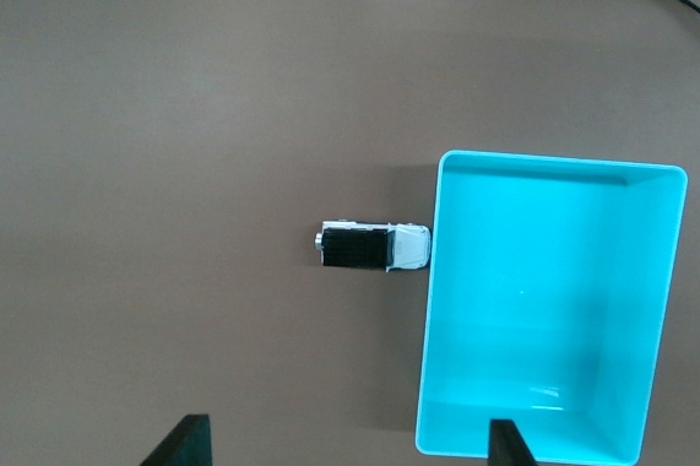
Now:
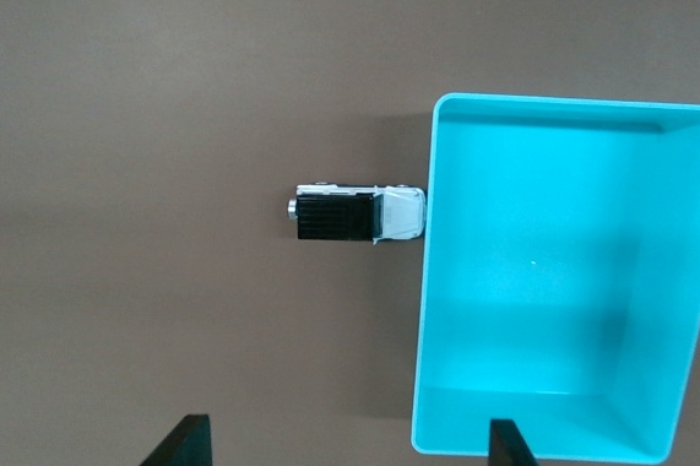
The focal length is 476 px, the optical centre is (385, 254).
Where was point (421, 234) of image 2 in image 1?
[426, 265]
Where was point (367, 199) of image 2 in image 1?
[382, 234]
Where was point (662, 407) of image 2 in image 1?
[632, 418]
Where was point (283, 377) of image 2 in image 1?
[302, 389]
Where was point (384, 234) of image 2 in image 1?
[395, 264]
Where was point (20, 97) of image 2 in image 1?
[97, 144]
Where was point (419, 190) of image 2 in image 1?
[425, 228]
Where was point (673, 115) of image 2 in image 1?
[632, 172]
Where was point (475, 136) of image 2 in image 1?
[472, 185]
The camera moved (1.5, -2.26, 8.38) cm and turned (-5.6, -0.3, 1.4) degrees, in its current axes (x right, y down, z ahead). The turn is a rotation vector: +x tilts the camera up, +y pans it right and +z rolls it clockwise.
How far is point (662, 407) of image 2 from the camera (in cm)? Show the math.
In image 1: (632, 418)
Lens distortion: small
With the camera's turn undone = (632, 418) rotated by (5.6, 0.3, -1.4) degrees = (632, 362)
Parallax in y = 362 − 407 = -45 px
Pixels from centre = 362 − 254 = 108 px
Depth = (focal length × move down − pixels from centre × move ahead) / parallax = (476 × (-2.26) − 108 × 8.38) / (-45) = (-1075.76 − 905.04) / (-45) = -1980.8 / (-45) = 44.0 cm
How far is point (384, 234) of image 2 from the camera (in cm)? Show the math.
In image 1: (395, 264)
Lens distortion: small
With the camera's turn undone = (395, 264) rotated by (5.6, 0.3, -1.4) degrees = (397, 217)
Parallax in y = 217 − 234 = -17 px
Pixels from centre = 217 − 254 = -37 px
Depth = (focal length × move down − pixels from centre × move ahead) / parallax = (476 × (-2.26) − (-37) × 8.38) / (-17) = (-1075.76 − (-310.06)) / (-17) = -765.7 / (-17) = 45.0 cm
